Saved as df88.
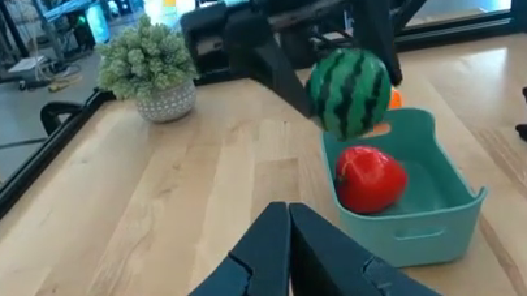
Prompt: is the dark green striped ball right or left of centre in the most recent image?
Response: right

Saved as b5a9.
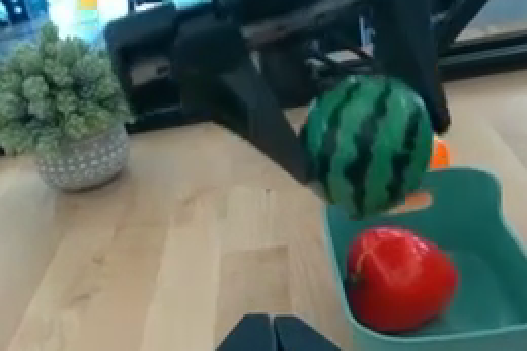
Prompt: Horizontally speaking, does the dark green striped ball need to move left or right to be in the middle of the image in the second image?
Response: left

